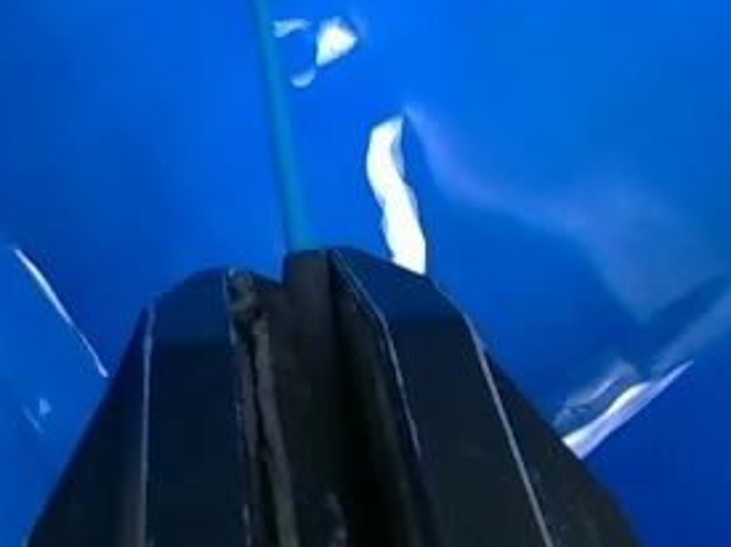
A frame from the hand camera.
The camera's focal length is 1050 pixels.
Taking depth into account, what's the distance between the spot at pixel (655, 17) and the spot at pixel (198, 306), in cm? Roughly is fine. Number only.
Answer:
13
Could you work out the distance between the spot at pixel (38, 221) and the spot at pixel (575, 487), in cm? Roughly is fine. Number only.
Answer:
11
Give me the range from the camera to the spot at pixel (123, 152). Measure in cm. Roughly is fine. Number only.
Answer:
16
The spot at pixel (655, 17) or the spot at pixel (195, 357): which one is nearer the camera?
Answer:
spot at pixel (195, 357)
